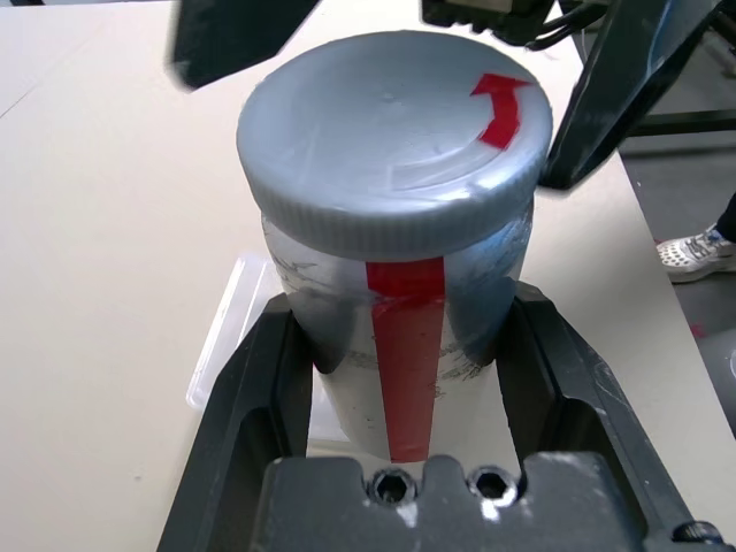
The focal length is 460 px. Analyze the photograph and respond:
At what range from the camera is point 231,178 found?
1.187 feet

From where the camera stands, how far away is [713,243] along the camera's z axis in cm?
116.0

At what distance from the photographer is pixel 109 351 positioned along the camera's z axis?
25.9 centimetres

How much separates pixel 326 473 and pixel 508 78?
6.8 cm

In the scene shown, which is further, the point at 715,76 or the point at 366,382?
the point at 715,76

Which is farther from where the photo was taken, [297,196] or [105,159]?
[105,159]

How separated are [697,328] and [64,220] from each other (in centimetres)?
127.6

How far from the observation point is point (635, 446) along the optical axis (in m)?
0.068

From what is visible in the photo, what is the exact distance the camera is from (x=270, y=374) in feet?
0.282

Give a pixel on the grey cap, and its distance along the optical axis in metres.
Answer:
(391, 131), 0.070 metres

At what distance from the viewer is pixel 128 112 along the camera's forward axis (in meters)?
0.430

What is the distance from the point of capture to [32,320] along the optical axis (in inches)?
10.77

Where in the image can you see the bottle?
(397, 312)

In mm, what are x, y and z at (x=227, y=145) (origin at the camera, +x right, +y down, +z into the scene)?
(-122, -115, 392)

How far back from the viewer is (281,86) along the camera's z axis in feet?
0.261

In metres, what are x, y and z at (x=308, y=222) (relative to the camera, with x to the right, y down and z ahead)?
(-0.009, -0.008, 0.066)

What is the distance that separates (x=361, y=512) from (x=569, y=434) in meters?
0.042

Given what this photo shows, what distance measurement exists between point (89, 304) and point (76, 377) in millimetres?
52

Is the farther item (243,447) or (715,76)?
(715,76)
